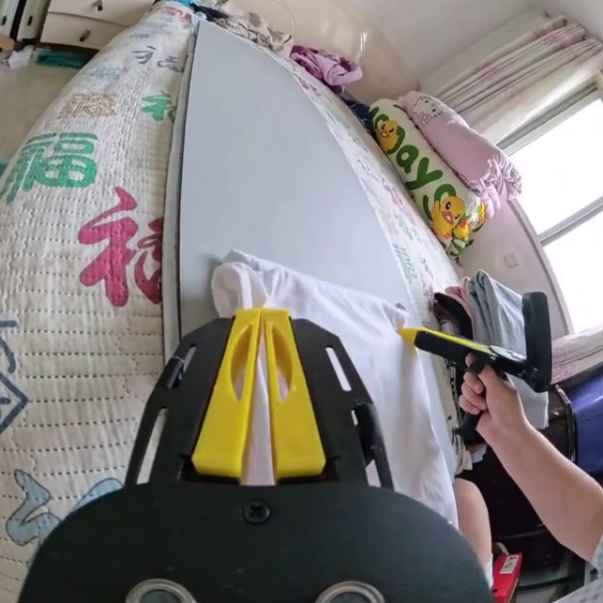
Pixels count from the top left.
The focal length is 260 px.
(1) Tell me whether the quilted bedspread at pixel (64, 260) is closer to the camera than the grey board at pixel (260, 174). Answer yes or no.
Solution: Yes.
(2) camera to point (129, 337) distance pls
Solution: 18.2 cm or so.
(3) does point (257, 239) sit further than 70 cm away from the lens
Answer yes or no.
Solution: No.
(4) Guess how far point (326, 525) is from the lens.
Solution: Somewhere near 4.3 cm.
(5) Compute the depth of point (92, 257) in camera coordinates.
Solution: I'd say 18.3 cm.
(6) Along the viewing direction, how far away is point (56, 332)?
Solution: The camera is 14.0 cm from point (56, 332).
